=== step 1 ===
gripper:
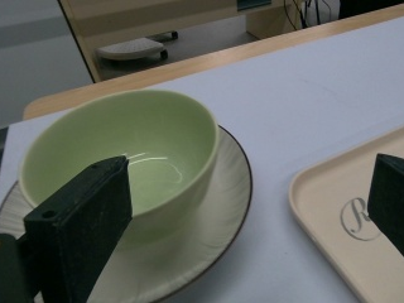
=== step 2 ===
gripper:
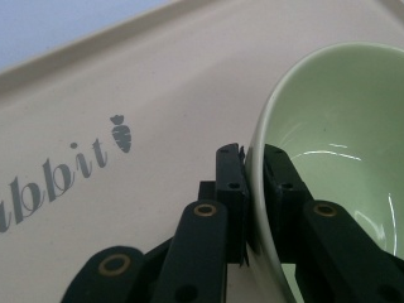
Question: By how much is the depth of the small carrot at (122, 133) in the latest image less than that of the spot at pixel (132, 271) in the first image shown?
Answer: 4.5 cm.

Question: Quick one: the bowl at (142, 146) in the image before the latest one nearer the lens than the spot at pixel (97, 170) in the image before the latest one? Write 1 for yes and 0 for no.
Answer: 0

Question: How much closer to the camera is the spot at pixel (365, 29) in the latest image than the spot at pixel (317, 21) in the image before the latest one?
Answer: 135.0 cm.

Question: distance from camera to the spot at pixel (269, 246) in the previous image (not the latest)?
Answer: 18.8 cm.

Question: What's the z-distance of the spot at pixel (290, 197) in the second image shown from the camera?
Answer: 7.2 cm.

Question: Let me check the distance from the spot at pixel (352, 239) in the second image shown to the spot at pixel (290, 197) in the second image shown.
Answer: 1.9 cm.

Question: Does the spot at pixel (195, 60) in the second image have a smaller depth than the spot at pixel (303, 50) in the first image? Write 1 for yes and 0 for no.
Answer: 1

